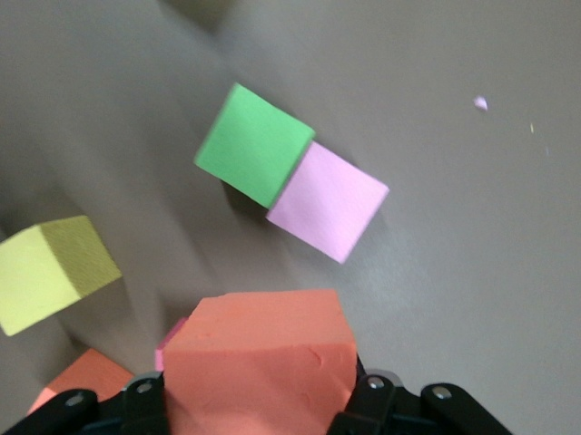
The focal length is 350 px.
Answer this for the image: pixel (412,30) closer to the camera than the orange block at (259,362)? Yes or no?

no

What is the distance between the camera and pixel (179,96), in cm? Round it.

28cm

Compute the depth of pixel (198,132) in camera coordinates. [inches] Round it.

11in

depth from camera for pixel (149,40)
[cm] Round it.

28cm

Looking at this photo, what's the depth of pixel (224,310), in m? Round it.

0.14m

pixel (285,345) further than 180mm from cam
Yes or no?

no

